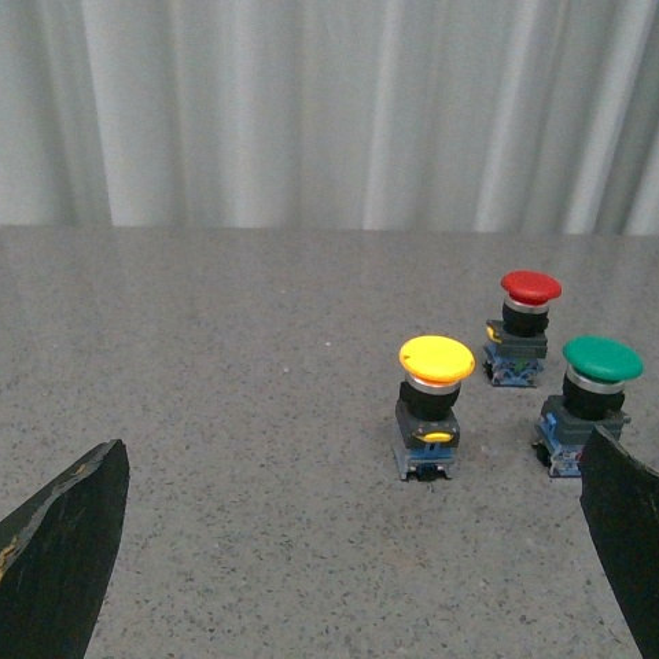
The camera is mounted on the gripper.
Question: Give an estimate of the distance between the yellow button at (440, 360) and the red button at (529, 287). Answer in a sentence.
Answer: The estimated distance from the red button at (529, 287) to the yellow button at (440, 360) is 11.7 cm.

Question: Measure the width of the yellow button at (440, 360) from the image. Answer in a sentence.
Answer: Side to side, the width of the yellow button at (440, 360) is about 3.8 cm.

